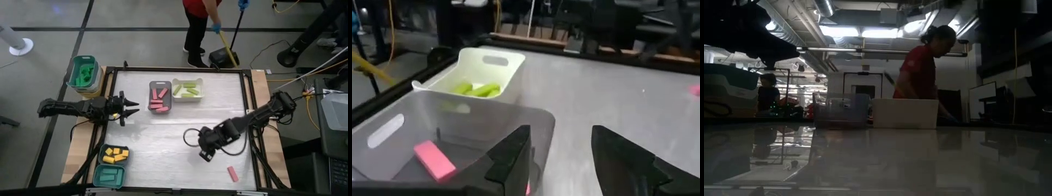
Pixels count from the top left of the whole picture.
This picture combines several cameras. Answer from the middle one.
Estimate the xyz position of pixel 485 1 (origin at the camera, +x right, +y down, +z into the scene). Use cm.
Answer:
(-39.0, -93.3, 227.8)

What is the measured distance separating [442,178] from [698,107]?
0.525 meters

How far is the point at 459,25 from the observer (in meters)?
2.309

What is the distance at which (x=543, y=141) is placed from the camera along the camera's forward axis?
0.311 m

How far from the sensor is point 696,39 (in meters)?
0.895

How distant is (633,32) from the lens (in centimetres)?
99.7

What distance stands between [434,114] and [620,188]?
322 millimetres

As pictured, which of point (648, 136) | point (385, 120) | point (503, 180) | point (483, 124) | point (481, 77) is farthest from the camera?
point (481, 77)

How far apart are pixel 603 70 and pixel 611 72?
0.024m

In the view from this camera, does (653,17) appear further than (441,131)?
Yes

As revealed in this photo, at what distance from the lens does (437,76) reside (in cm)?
56.6

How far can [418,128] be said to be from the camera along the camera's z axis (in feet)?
1.113

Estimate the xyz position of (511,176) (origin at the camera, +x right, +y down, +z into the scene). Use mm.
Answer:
(-4, 22, 68)

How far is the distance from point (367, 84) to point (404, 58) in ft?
2.710

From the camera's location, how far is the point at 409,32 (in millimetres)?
3842

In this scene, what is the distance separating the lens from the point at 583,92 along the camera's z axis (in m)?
0.531

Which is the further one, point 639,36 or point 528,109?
point 639,36
